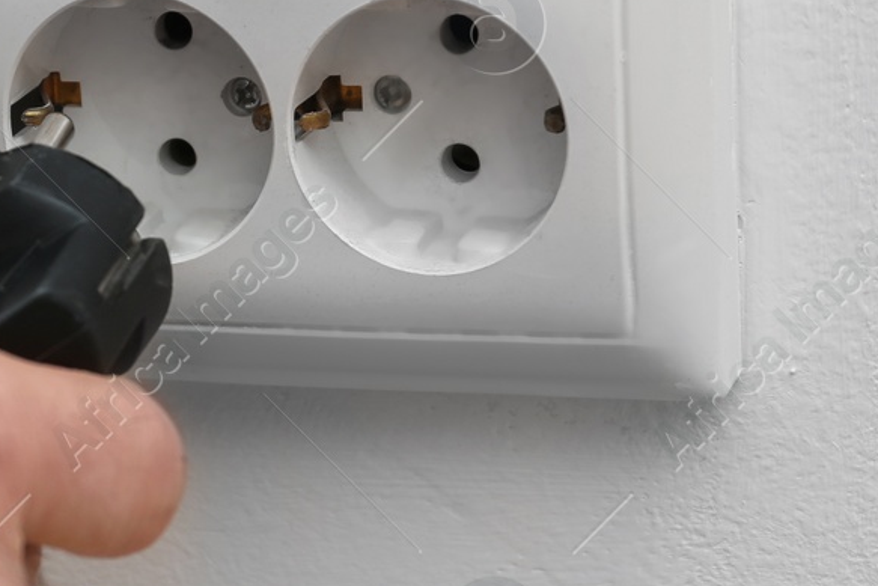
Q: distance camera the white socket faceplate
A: About 40.7 cm.
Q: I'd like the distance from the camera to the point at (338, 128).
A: About 41.4 cm.
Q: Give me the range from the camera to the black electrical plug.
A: About 38.1 cm.
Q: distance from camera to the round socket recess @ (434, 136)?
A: About 41.3 cm.
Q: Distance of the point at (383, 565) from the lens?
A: About 44.2 cm.
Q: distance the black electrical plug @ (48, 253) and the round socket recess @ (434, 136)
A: About 6.8 cm.
